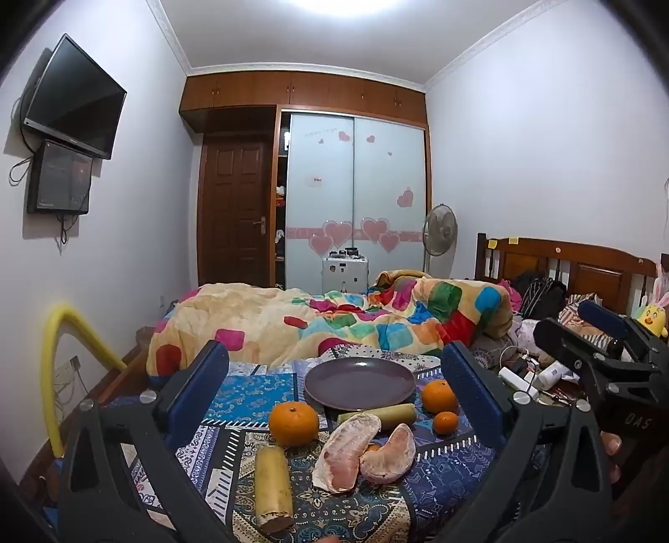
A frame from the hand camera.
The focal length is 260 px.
(1) Where in the image can you see a small orange?
Solution: (445,423)
(2) So how far away from us is the large orange seen at (294,424) in this picture?
Solution: 26.4 cm
